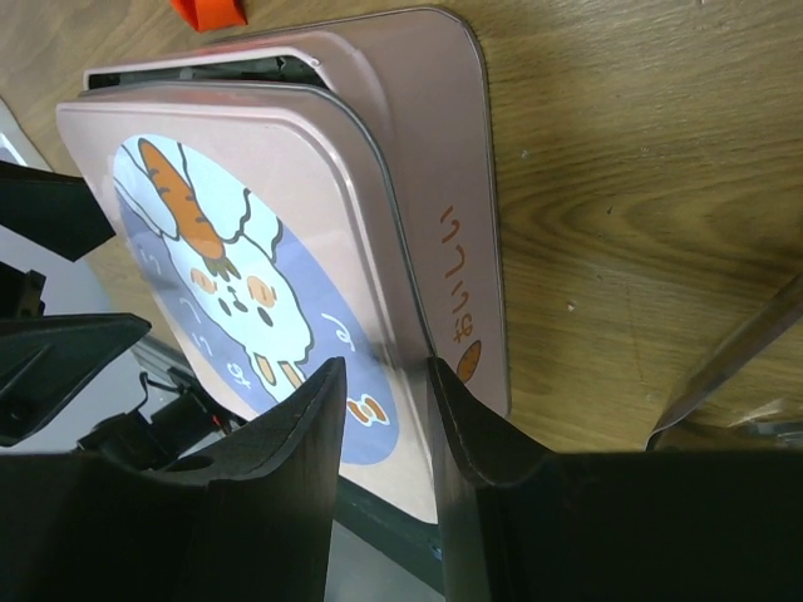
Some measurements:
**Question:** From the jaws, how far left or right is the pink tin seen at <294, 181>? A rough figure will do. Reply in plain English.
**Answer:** 2 cm to the left to line up with the pink tin seen at <294, 181>.

